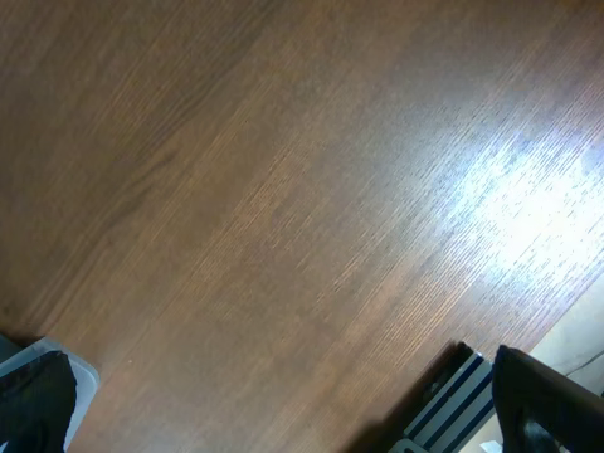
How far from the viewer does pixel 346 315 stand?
38.7 centimetres

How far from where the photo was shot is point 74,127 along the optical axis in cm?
33.2

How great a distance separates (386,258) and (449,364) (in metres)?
0.124

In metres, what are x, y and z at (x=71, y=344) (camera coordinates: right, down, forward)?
(-0.216, 0.110, 0.363)

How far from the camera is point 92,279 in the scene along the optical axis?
0.355 m

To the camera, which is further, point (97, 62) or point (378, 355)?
point (378, 355)

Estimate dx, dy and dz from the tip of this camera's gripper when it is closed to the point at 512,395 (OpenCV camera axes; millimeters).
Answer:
(51, 0, -9)

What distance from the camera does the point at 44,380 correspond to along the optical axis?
78mm

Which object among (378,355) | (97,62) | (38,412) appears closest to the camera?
(38,412)

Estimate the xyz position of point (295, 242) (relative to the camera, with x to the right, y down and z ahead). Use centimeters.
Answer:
(-0.7, 1.4, 37.0)

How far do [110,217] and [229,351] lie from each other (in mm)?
165

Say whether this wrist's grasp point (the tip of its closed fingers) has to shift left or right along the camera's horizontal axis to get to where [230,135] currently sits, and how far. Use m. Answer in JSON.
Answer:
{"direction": "left", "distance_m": 0.054}

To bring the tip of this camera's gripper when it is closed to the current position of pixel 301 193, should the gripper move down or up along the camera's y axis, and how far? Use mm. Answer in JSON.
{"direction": "up", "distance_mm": 64}

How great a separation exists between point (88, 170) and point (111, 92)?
7.0cm

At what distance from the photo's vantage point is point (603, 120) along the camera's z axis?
0.382 metres

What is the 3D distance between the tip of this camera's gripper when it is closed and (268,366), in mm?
310

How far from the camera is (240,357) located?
1.257 ft

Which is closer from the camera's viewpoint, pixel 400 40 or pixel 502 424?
pixel 502 424

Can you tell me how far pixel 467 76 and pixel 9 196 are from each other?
412 millimetres

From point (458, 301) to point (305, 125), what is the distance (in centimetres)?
21.8

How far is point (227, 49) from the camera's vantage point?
33.6 cm

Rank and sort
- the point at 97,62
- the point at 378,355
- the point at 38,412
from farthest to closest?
the point at 378,355, the point at 97,62, the point at 38,412

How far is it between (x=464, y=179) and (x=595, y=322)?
19.6cm

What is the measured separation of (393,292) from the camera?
38.8 centimetres

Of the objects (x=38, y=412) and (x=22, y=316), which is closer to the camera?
(x=38, y=412)

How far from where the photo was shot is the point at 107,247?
1.155 feet

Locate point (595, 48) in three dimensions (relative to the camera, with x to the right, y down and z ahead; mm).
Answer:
(252, -154, 371)
